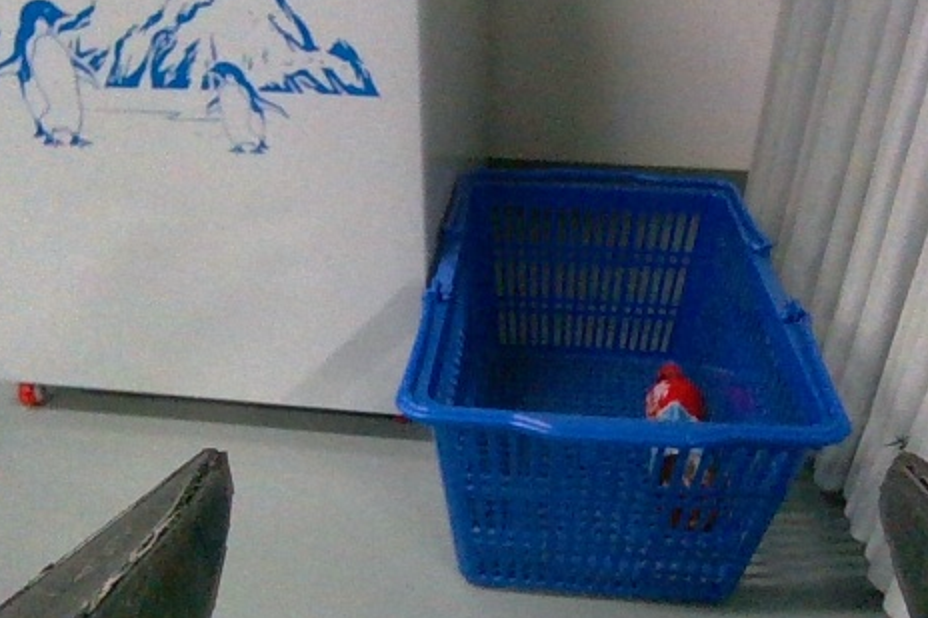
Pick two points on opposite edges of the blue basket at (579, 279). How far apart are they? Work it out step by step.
Actual size ≈ 32.1 cm
Opposite edges: (409, 368), (839, 401)
Apparent size = √((839 − 409)² + (401 − 368)²) = 431 px
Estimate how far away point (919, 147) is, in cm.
62.4
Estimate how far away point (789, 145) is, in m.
0.911
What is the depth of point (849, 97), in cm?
76.3
